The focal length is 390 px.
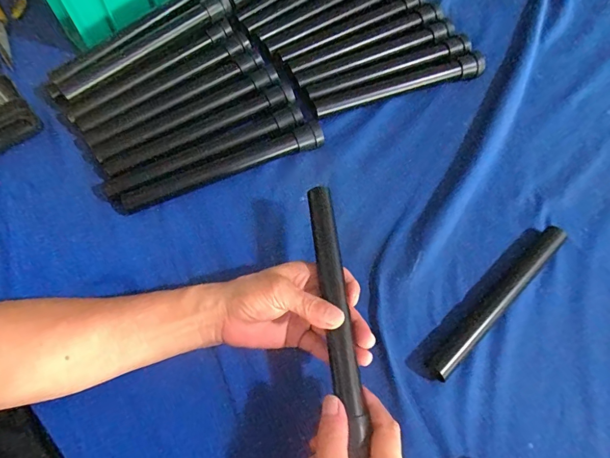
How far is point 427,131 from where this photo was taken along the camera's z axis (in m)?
0.522

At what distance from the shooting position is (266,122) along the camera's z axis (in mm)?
494

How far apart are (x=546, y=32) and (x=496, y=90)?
152 millimetres

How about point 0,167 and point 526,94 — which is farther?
point 526,94

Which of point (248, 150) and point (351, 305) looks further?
point (248, 150)

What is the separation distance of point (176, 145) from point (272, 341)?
0.263 meters

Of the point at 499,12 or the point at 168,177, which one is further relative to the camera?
the point at 499,12

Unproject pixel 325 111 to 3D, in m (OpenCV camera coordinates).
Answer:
(0.027, -0.153, 0.514)

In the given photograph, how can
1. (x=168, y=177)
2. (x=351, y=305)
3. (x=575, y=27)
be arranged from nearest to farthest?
(x=351, y=305) → (x=168, y=177) → (x=575, y=27)

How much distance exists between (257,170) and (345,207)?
11.6cm

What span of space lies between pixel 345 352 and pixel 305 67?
386 mm

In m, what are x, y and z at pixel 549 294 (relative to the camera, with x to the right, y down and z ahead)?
(0.267, 0.071, 0.430)

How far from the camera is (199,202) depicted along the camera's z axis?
457mm

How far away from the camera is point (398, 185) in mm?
485

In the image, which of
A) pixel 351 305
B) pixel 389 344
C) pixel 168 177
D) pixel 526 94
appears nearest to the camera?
pixel 351 305

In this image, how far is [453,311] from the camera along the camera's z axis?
16.52 inches

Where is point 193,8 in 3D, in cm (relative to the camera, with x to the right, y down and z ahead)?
(-14.7, -29.1, 52.2)

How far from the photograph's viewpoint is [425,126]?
52.5 cm

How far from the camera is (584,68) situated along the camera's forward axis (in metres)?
0.565

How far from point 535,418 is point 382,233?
235 mm

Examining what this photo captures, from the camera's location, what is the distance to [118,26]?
0.516 m

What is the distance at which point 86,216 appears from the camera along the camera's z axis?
444 millimetres

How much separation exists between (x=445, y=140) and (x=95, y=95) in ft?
1.471
